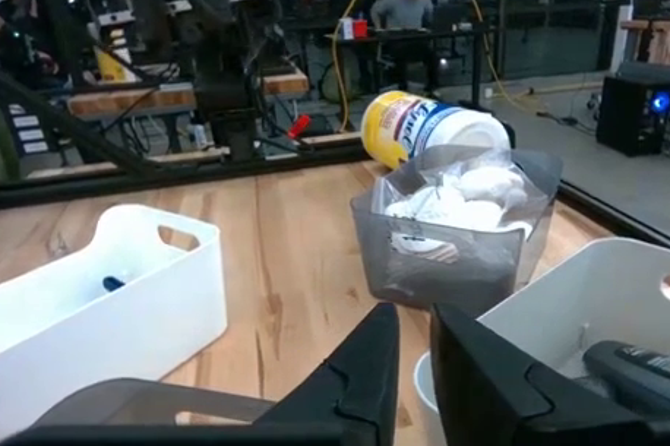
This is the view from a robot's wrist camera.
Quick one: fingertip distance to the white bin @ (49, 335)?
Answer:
9.4 inches
